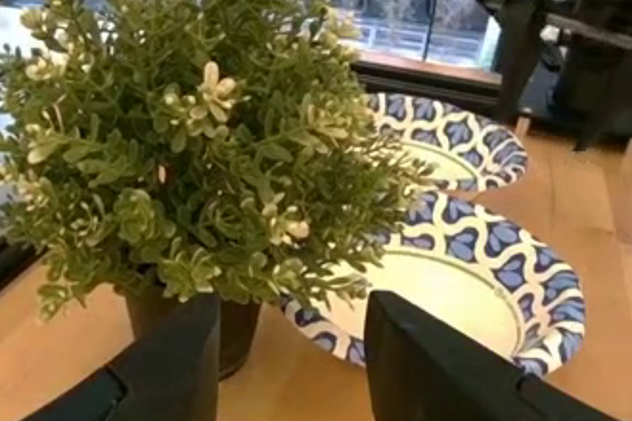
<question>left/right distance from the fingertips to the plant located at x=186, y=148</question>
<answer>3.0 centimetres to the left.</answer>
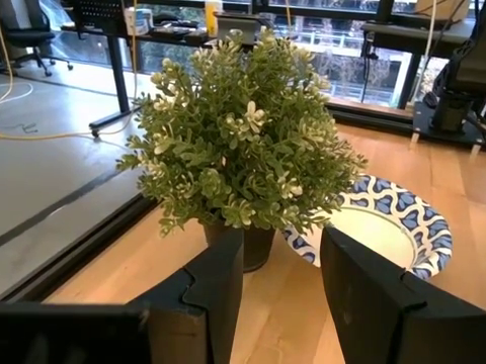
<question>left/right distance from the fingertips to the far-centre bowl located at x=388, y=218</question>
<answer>16.3 centimetres to the right.</answer>
